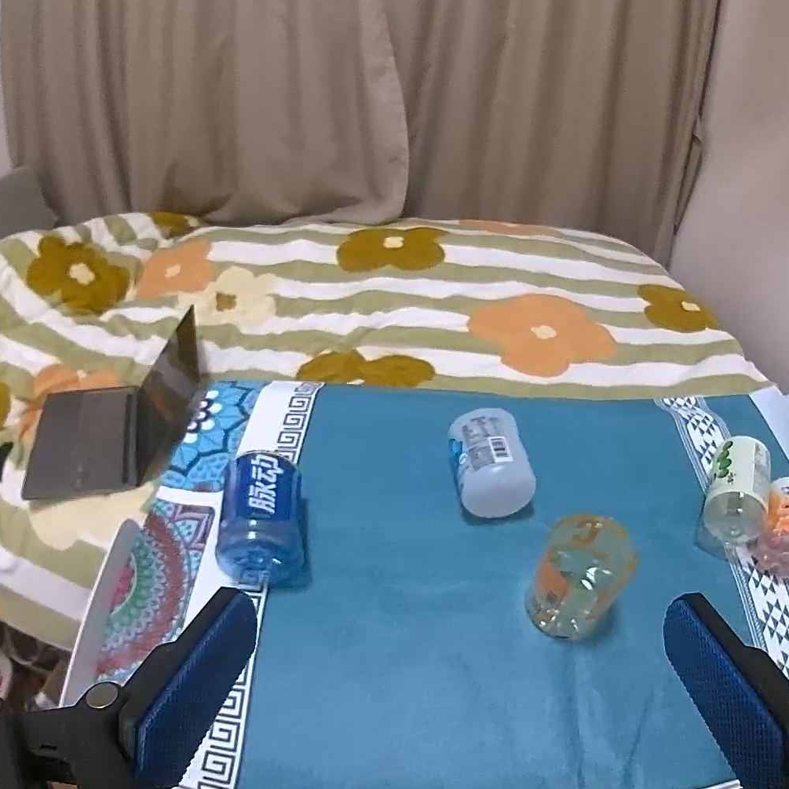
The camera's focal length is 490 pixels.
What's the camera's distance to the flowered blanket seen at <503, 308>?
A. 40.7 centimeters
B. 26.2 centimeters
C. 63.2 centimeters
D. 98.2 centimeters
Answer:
D
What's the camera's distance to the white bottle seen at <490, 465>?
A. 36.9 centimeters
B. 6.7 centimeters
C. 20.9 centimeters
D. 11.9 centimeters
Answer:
A
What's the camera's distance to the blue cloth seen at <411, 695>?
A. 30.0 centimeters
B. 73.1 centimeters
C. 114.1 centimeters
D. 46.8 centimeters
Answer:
A
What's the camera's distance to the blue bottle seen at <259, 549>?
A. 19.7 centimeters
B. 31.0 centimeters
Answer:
B
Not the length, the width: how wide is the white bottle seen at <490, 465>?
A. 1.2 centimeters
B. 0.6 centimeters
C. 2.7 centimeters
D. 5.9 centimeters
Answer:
D
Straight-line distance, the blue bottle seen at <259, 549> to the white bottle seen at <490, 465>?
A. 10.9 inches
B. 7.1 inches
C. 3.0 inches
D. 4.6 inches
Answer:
B
